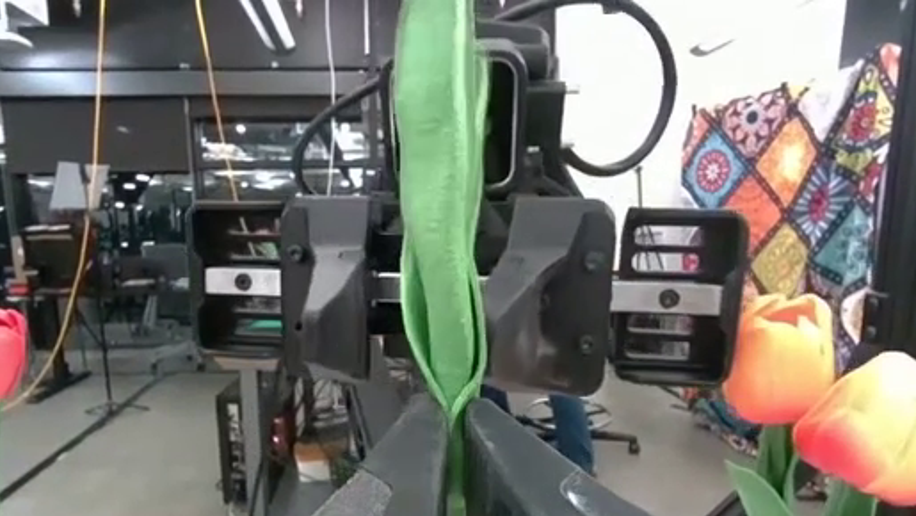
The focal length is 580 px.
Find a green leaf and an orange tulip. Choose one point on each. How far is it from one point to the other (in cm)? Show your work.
Green leaf: pixel (769, 513), depth ≈ 21.7 cm
Orange tulip: pixel (870, 429), depth ≈ 16.5 cm
Offset across the image ≈ 4.1 cm
Depth offset = 21.7 - 16.5 = 5.2 cm
Total distance = √(offset across the image² + depth offset²) = √(4.1² + 5.2²) = 6.6 cm
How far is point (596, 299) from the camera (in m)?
0.178
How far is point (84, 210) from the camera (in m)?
3.801
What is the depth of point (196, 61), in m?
4.194
